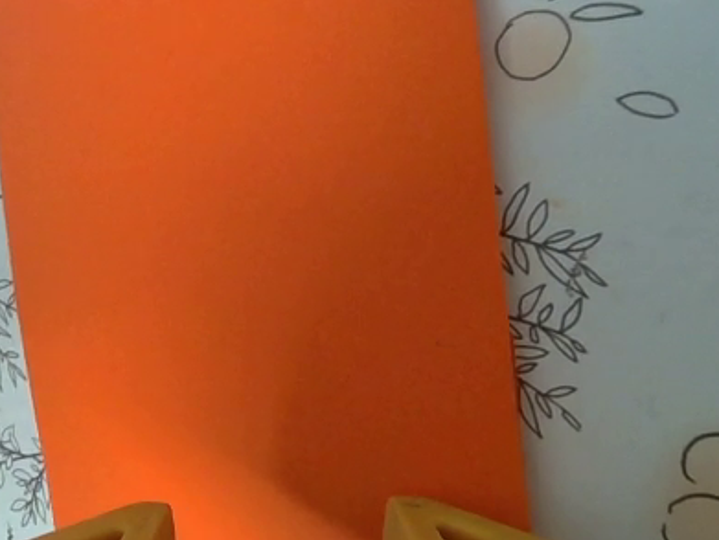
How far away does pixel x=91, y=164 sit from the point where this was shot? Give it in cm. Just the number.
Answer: 12.2
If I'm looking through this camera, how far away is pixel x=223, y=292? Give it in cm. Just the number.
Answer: 11.1
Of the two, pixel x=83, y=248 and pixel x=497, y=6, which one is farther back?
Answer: pixel x=83, y=248
